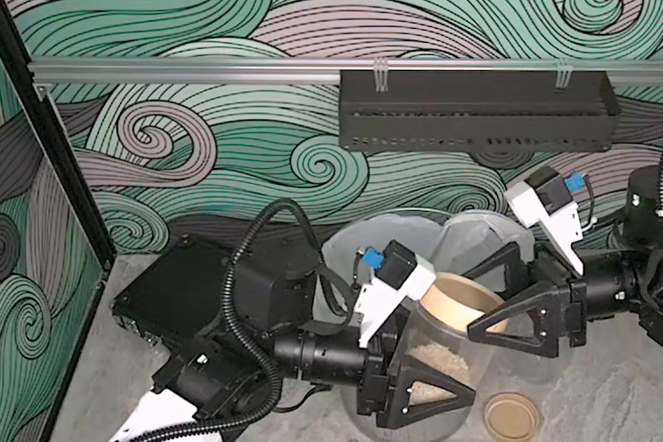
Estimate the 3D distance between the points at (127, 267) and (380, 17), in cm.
67.2
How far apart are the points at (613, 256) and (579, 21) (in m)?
0.525
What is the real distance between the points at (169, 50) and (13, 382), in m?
0.562
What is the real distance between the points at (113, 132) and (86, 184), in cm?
12.8
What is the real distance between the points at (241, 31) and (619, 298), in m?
0.696
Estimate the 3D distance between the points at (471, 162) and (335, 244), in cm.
39.3
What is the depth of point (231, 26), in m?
0.942
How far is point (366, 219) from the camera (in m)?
0.892
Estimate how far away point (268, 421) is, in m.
1.006
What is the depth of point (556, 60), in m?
0.966
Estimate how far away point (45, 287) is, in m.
1.066
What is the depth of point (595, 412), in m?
1.020
